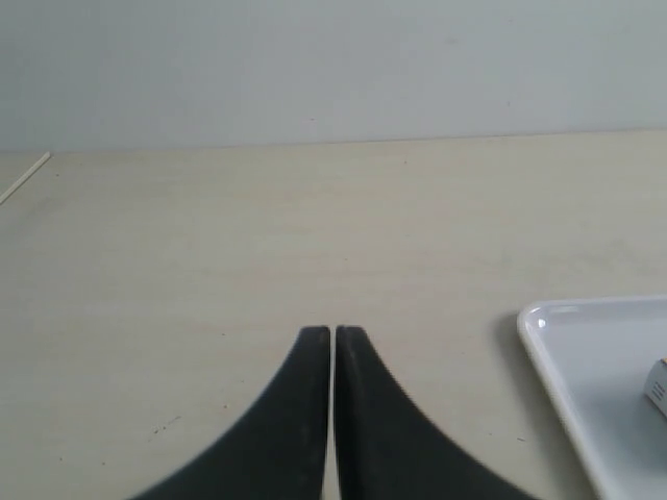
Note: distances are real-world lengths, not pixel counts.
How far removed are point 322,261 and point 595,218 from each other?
10.00 inches

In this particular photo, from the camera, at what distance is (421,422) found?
78mm

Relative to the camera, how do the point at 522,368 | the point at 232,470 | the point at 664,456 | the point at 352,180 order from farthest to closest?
1. the point at 352,180
2. the point at 522,368
3. the point at 664,456
4. the point at 232,470

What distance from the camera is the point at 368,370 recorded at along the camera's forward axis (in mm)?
94

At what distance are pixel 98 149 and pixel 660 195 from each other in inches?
24.99

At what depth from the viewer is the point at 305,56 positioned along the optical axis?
58.4 cm

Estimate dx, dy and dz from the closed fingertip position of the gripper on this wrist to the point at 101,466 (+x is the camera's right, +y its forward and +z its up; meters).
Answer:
(-0.132, 0.175, -0.104)

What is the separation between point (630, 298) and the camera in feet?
1.224

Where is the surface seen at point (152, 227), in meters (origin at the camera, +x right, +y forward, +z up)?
(-0.176, 0.505, -0.001)

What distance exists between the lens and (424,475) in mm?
63

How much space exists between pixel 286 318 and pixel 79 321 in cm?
15.9

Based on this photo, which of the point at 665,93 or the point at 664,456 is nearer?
the point at 664,456

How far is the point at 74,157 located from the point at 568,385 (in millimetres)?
607

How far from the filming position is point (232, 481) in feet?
0.199

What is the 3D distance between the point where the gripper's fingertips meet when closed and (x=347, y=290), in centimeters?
29.1

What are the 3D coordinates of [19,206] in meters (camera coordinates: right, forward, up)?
(-0.334, 0.555, 0.022)

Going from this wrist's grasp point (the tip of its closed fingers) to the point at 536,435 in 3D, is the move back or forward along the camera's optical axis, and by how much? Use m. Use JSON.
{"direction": "forward", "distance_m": 0.174}

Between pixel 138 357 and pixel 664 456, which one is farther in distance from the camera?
pixel 138 357

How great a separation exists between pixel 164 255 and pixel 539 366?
0.320m

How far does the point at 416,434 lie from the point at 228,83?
580 millimetres

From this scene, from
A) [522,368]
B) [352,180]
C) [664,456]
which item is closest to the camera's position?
[664,456]

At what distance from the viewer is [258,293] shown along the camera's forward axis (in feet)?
1.352

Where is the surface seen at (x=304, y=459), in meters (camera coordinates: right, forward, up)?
(-0.003, 0.067, -0.030)

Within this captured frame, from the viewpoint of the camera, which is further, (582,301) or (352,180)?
(352,180)

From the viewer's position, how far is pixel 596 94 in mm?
610

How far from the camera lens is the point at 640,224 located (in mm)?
461

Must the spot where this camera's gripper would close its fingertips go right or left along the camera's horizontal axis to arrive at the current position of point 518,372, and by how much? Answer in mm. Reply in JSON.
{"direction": "right", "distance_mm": 118}
